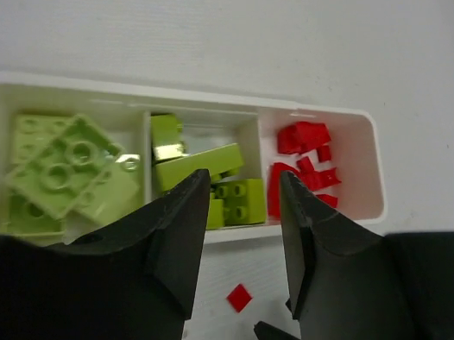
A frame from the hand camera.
Prompt: Which way is the tiny red brick at x=239, y=297 from the fingertips, left or right, and how far?
Response: 1.2 cm left

